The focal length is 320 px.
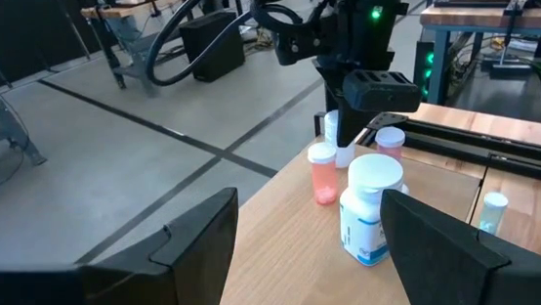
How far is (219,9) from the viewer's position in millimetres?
3811

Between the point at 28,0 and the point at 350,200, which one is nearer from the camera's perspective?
the point at 350,200

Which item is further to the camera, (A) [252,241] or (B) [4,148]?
(B) [4,148]

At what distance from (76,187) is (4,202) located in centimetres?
46.4

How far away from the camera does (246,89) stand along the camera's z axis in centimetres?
307.8

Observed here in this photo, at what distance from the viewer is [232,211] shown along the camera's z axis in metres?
0.10

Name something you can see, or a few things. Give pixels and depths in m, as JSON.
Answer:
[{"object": "bottles", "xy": [369, 210], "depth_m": 0.227}]

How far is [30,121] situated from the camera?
3.26 metres

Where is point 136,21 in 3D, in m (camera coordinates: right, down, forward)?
(-1.402, -1.365, 3.351)

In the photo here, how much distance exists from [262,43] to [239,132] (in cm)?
211.8

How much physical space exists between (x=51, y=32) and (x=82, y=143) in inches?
108.08

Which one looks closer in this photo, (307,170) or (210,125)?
(307,170)

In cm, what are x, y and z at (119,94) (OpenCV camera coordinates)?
(-163.3, -63.2, 349.8)

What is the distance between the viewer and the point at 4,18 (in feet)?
13.31

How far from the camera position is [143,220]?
5.956 feet

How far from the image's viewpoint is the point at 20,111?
139.16 inches

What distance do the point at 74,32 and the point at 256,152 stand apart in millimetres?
4065

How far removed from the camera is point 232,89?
10.268 ft
